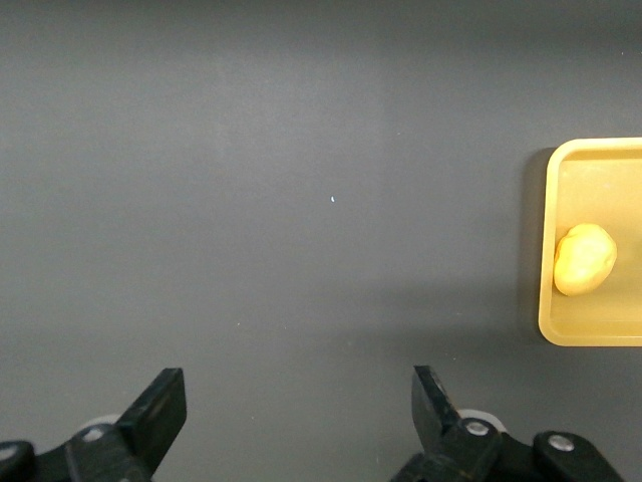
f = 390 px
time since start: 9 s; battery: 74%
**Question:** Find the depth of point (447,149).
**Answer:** Approximately 50.2 centimetres.

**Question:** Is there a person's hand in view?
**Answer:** No, there isn't.

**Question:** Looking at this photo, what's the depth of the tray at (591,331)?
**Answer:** About 50.1 centimetres.

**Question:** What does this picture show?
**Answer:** Two black gripper fingers reach over a plain grey surface, with a yellow tray holding a rounded yellow object at the right edge.

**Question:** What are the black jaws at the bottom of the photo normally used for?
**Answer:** They are used for gripping and picking up objects.

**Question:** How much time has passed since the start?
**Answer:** 9 seconds have passed since the start.

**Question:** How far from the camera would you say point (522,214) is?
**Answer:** Maybe 50.8 centimetres.

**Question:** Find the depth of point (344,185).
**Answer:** Looks like 51.5 centimetres.

